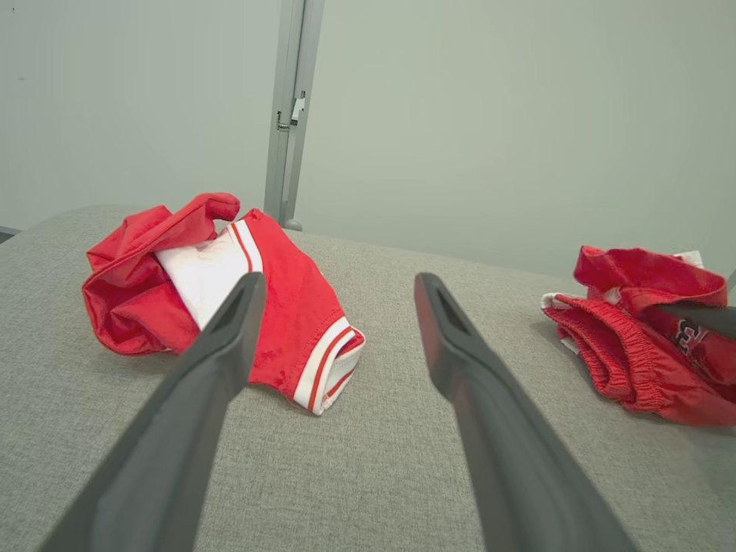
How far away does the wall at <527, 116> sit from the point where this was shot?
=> 656 millimetres
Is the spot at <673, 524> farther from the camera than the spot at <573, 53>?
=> no
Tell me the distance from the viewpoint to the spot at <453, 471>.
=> 223 millimetres
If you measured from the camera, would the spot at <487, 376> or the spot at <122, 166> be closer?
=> the spot at <487, 376>
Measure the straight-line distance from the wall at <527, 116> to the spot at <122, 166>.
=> 740 millimetres
